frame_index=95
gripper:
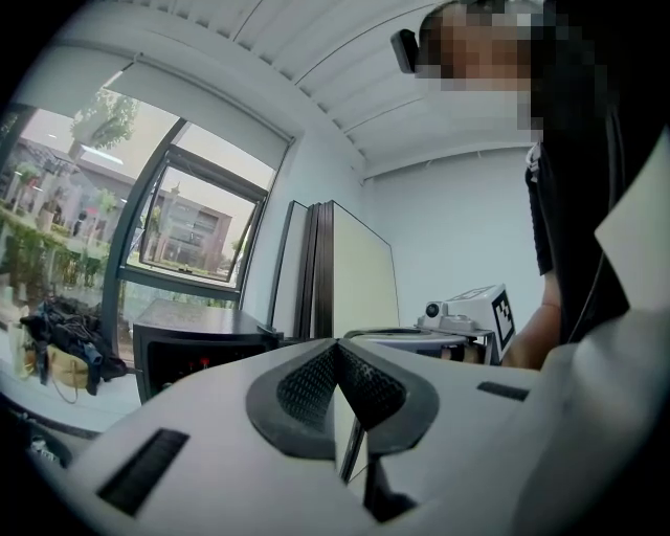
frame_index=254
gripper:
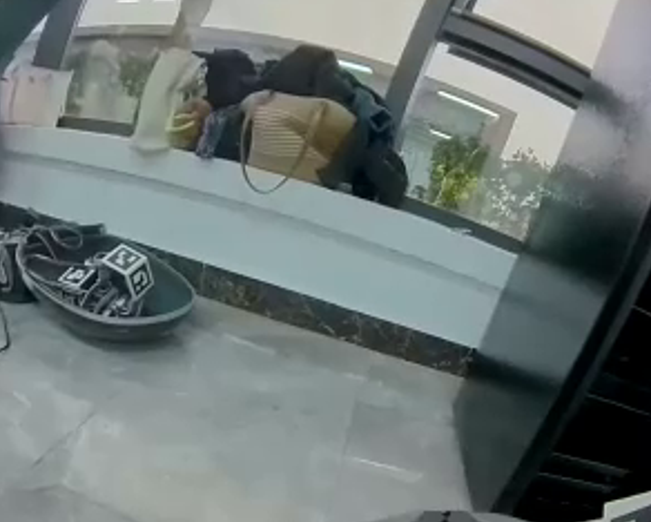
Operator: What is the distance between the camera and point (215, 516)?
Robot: Approx. 367 mm.
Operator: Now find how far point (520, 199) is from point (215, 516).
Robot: Approx. 1208 mm.
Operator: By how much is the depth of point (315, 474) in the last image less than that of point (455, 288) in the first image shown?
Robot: 654 mm.
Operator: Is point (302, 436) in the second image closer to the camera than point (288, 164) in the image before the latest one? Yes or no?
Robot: Yes.
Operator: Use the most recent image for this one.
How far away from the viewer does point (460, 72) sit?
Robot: Approx. 1076 mm.
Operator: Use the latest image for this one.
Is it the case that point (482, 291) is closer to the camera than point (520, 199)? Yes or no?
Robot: Yes.
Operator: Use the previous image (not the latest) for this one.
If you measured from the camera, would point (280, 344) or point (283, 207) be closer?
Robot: Point (280, 344).
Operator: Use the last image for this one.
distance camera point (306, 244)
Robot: Approx. 951 mm.
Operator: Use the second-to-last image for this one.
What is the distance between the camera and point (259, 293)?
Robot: Approx. 935 mm.
